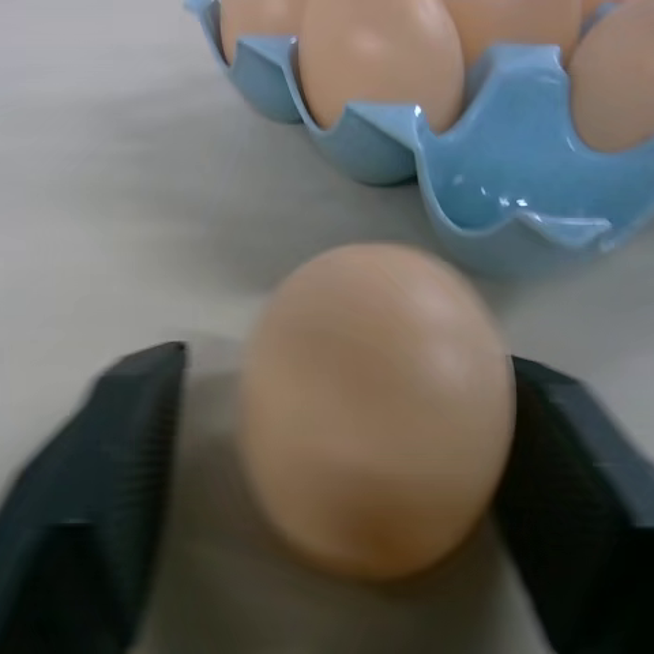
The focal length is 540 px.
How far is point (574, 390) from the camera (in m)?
0.073
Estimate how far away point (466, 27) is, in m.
0.131
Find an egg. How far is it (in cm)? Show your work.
Pixel: (374, 51)
Endpoints: (299, 65), (462, 65)
Apparent size = 462 − 299 = 163 px
True size ≈ 3.7 cm
Distance = focal length × true size / apparent size = 540 × 3.7 / 163 = 12.3 cm
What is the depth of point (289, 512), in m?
0.074
